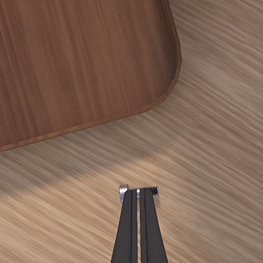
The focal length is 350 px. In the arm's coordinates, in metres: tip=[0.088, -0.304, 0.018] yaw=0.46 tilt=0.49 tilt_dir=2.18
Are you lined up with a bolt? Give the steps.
Bolt: at (126, 187)
Spot straight below the gripper: (148, 165)
Gap right in the picture ≈ -0.013 m
Gap up in the picture ≈ -0.010 m
Picture right, in the arm's axes = (cos(yaw), sin(yaw)) = (cos(0.46), sin(0.46)) = (0.896, 0.444)
Picture up, in the arm's axes = (-sin(yaw), cos(yaw)) = (-0.444, 0.896)
Move = gap right × picture right + gap up × picture up = -0.013 × (0.896, 0.444) + (-0.010) × (-0.444, 0.896) = (-0.007, -0.015) m
Goal = tip + move = (0.088, -0.304) + (-0.007, -0.015) = (0.081, -0.319) m
Length of the move = √((-0.007)² + (-0.015)²) = 0.017 m
Lined up (within 0.02 m)? 0.017 < 0.02, so yes
